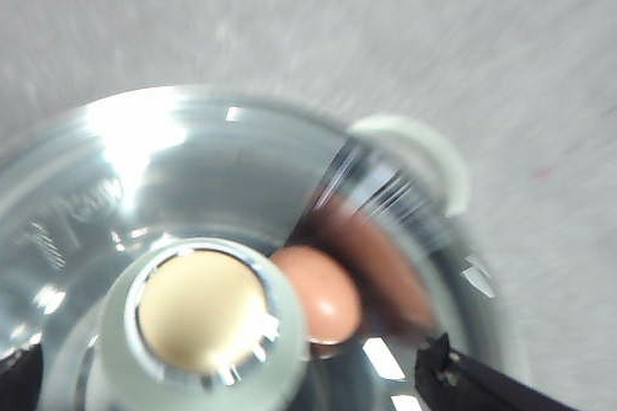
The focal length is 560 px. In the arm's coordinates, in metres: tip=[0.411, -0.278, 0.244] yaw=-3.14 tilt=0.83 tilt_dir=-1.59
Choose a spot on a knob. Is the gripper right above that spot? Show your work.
Knob: pixel (202, 318)
Going straight down, the gripper lands at: (229, 404)
Gap right in the image ≈ -0.009 m
Gap up in the image ≈ 0.023 m
Image right, in the arm's axes = (cos(yaw), sin(yaw)) = (cos(-3.14), sin(-3.14)) = (-1.000, -0.002)
Image up, in the arm's axes = (-sin(yaw), cos(yaw)) = (0.002, -1.000)
Move = gap right · image right + gap up · image up = -0.009 · (-1.000, -0.002) + 0.023 · (0.002, -1.000) = (0.009, -0.023) m
Target = tip + move = (0.411, -0.278) + (0.009, -0.023) = (0.420, -0.301) m
Length of the move = √(0.009² + (-0.023)²) = 0.025 m
Lined up (within 0.02 m)? 0.025 ≥ 0.02, so no
